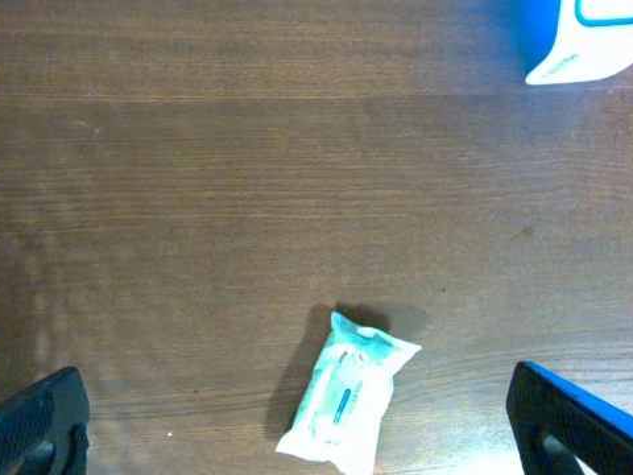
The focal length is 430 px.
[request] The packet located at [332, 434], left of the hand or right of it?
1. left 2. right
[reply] 2. right
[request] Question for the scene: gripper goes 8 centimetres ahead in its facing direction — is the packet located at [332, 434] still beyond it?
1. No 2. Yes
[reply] 2. Yes
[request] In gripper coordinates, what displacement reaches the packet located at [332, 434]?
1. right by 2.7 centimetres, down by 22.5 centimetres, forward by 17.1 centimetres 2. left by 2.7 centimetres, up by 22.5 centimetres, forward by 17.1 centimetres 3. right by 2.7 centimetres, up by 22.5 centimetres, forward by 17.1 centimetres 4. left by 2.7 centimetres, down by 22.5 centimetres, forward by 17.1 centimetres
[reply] 1. right by 2.7 centimetres, down by 22.5 centimetres, forward by 17.1 centimetres
